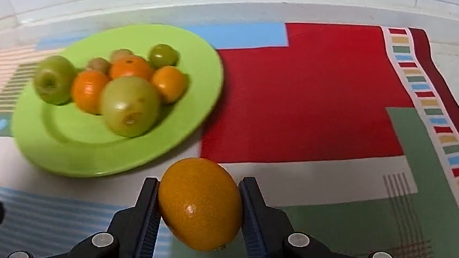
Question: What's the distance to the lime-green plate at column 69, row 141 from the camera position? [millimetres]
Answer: around 239mm

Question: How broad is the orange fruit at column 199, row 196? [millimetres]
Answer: around 31mm

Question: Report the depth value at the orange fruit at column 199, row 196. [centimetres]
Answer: around 9.9cm

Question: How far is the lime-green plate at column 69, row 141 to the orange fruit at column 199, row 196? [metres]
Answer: around 0.183m

